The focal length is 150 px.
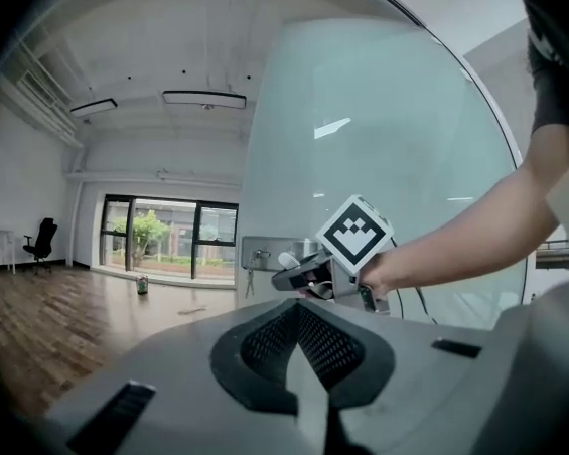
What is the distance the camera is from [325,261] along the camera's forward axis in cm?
18.8

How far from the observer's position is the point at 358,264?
156 mm

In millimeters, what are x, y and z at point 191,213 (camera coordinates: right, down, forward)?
(-2064, -288, 3115)

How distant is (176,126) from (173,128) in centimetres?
11.7

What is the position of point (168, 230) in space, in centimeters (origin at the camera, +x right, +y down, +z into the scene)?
(-259.7, 7.6, 298.6)

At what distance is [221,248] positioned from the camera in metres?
3.230

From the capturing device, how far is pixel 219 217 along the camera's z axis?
3239 mm

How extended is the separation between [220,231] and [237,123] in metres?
2.303

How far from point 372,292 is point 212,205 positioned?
3514 mm

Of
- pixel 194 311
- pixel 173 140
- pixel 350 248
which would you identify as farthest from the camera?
pixel 173 140

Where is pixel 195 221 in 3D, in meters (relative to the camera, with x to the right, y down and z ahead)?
(-1.937, -0.109, 3.089)

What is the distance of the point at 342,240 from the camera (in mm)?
167

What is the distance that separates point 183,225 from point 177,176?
1.128m

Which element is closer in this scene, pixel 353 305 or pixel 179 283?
pixel 353 305

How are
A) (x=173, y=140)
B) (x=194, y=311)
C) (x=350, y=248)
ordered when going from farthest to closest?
1. (x=173, y=140)
2. (x=194, y=311)
3. (x=350, y=248)

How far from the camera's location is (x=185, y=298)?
7.194 feet

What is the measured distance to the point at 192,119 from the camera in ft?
8.150

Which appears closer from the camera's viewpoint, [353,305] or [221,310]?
[353,305]

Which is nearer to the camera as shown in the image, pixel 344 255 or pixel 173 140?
pixel 344 255

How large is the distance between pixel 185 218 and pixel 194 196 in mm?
551

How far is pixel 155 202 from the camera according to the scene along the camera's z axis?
2.920 metres

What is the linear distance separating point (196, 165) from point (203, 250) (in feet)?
5.906

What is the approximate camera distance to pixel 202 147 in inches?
109.77
